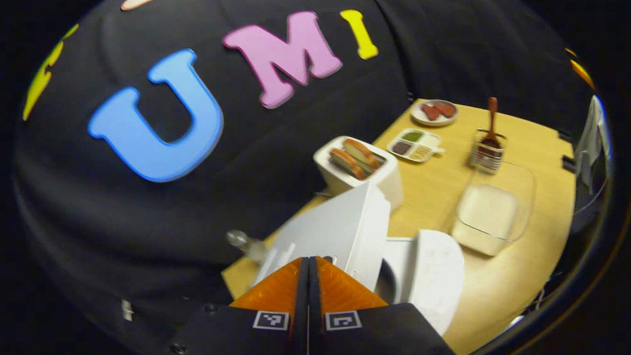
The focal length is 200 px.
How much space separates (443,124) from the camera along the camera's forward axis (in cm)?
65.0

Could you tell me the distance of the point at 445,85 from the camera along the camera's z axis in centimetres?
85.7

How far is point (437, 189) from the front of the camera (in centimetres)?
48.4

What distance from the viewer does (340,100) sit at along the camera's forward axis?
0.685 meters

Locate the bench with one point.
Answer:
[505, 279]

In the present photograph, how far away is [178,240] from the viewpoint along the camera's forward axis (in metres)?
0.451

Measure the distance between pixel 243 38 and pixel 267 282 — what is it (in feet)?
1.991

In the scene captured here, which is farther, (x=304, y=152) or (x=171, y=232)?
(x=304, y=152)

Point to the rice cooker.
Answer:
(400, 254)

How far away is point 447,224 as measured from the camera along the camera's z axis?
39.5 cm

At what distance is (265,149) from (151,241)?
46.5 cm

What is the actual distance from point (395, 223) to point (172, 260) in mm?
664

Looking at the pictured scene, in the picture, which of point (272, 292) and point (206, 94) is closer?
point (272, 292)

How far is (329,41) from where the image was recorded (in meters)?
0.563

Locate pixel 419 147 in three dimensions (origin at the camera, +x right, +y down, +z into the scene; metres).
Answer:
(0.358, -0.112, 0.614)

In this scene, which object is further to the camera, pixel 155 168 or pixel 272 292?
pixel 155 168

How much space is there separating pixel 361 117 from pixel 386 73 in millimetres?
346

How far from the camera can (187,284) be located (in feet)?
1.621

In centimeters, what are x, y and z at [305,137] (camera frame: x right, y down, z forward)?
(-3.3, -14.9, 63.7)
